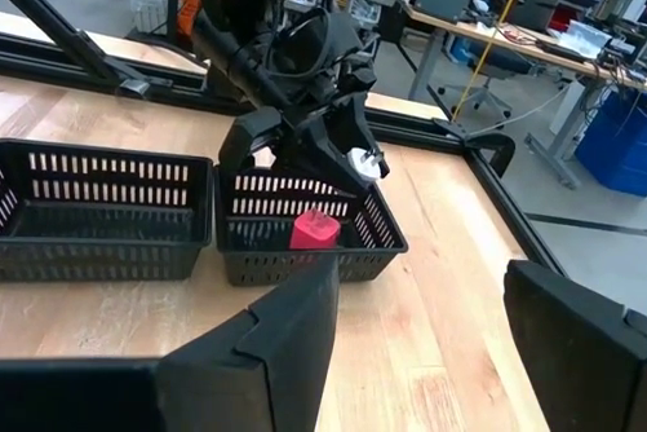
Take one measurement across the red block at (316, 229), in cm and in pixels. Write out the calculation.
Actual size ≈ 3.9 cm
Edge pixels: (293, 229), (340, 229)
Apparent size = 340 - 293 = 47 px
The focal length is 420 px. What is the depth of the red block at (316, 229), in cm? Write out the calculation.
Depth = focal length · actual size / apparent size = 420 · 3.9 / 47 = 34.9 cm
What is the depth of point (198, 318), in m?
0.298
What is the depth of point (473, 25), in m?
2.087
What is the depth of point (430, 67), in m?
2.396
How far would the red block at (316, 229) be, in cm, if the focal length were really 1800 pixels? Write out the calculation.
Depth = focal length · actual size / apparent size = 1800 · 3.9 / 47 = 149.4 cm
